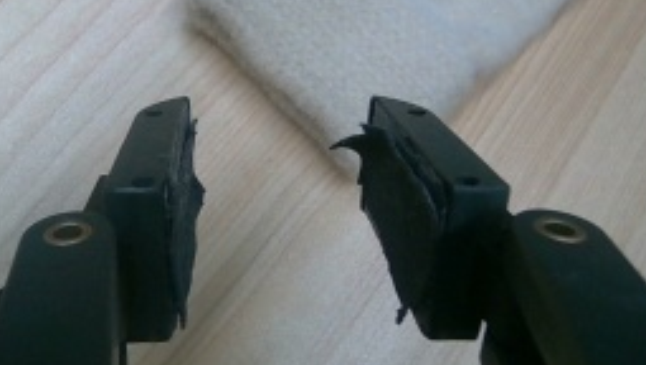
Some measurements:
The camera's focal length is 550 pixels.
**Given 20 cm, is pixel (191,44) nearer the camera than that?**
Yes.

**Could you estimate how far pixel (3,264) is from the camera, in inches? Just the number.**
4.8

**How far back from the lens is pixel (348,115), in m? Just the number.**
0.148

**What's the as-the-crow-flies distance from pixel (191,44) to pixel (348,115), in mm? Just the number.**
50

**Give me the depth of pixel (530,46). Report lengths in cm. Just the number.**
19.1

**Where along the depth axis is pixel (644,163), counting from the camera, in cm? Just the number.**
19.0

